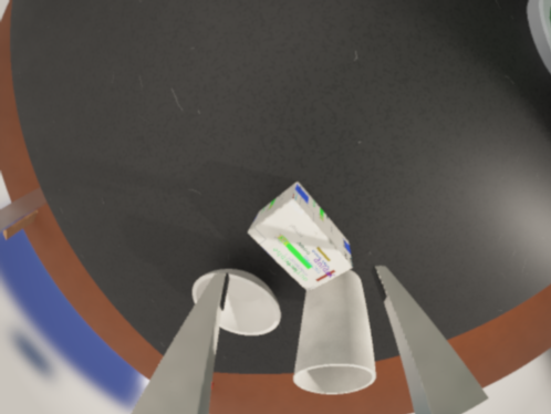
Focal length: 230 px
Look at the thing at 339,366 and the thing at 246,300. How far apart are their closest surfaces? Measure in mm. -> 20mm.
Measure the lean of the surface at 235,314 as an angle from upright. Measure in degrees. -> 38 deg.
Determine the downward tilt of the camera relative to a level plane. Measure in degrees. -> 64 deg.
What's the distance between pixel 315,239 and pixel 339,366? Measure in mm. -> 106mm.
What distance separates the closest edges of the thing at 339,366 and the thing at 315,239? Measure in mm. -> 9mm.
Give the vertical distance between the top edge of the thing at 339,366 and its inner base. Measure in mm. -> 90mm.
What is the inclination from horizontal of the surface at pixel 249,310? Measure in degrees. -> 47 deg.
